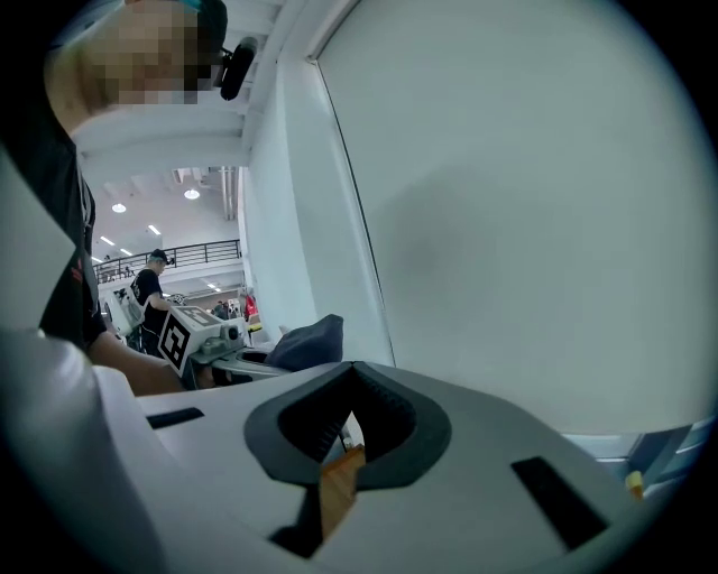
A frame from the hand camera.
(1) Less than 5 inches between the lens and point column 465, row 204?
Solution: No
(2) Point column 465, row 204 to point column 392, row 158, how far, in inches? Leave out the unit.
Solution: 10.4
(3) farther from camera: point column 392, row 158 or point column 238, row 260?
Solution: point column 238, row 260
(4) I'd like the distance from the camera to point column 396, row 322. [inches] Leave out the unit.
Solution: 20.5
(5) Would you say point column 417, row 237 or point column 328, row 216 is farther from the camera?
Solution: point column 328, row 216
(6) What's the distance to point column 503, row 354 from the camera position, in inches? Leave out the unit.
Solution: 11.0
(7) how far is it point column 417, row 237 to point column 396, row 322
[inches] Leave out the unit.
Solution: 10.6
